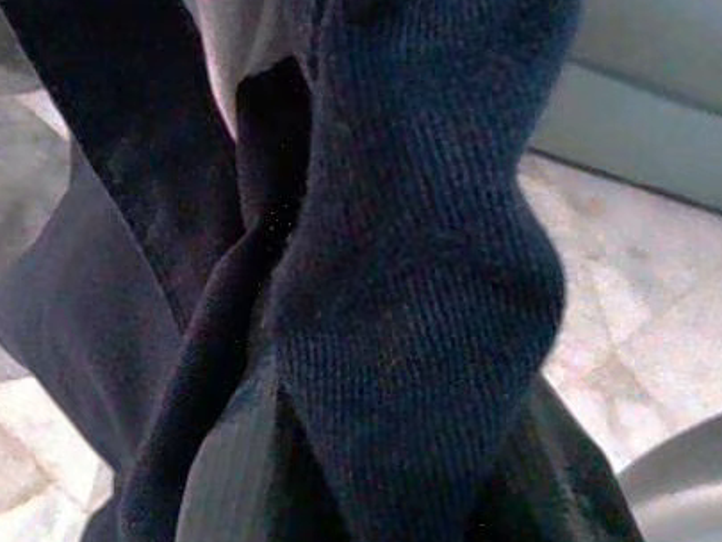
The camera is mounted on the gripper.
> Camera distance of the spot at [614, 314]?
104.7 cm
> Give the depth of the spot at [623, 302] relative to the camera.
106.3 cm
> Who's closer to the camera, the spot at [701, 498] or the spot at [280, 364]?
The spot at [280, 364]
